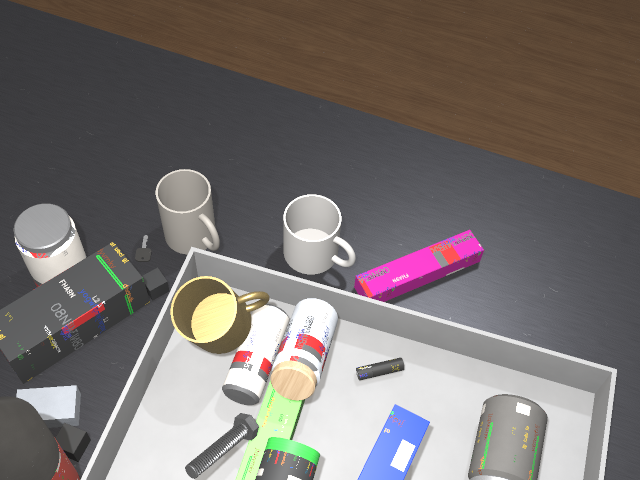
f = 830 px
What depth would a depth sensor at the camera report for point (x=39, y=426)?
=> About 85.8 centimeters
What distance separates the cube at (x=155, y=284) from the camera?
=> About 119.4 centimeters
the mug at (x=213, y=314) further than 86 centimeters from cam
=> Yes
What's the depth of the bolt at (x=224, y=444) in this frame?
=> About 102.4 centimeters
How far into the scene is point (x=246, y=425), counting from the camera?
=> About 105.0 centimeters
